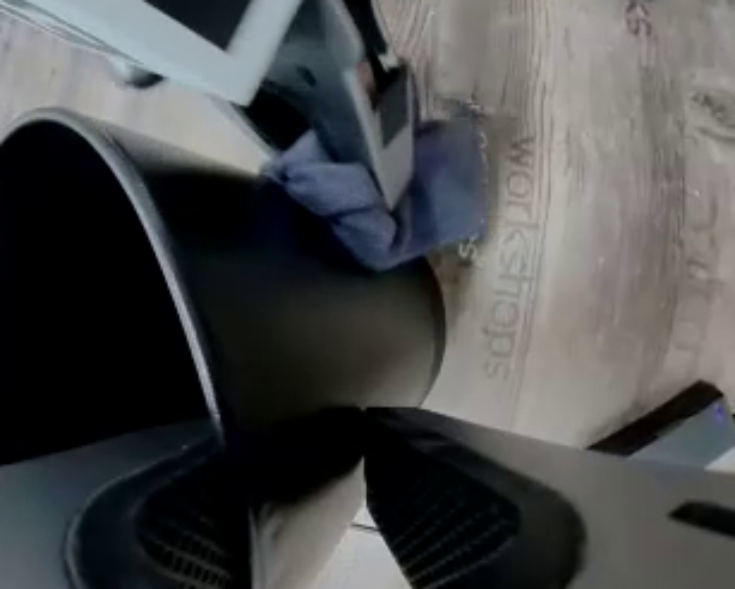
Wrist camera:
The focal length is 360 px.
<question>Am I right that the point at [508, 10] is closer to the camera than the point at [333, 175], or not?</question>
<answer>no</answer>
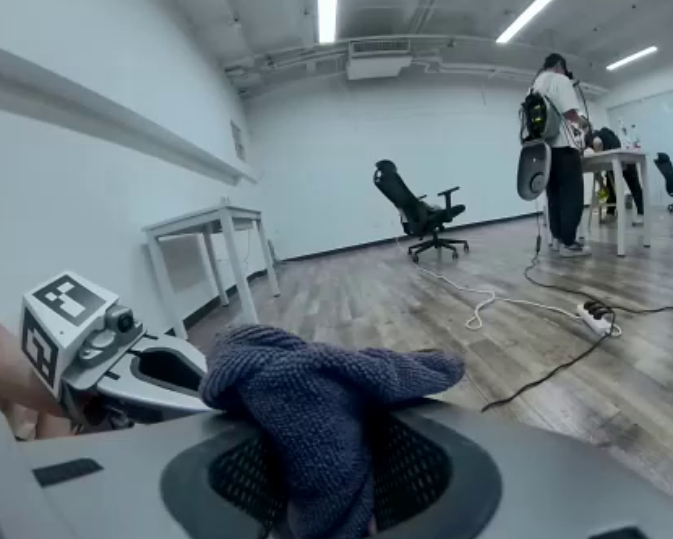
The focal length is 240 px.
<question>Am I right that the cloth near [317, 418] is closer to the camera than the point at [485, 385], or not?</question>
<answer>yes</answer>
